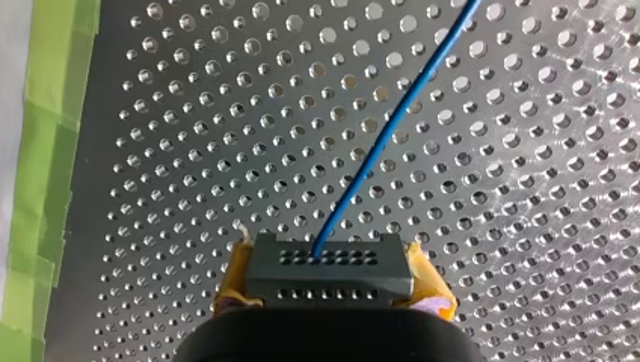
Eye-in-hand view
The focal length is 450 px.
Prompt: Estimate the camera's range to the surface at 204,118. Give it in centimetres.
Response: 28.8 cm

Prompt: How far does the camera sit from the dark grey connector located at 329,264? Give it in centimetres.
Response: 12.5 cm

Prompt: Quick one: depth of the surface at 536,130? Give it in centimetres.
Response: 26.6 cm

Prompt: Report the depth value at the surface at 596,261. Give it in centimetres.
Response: 29.2 cm

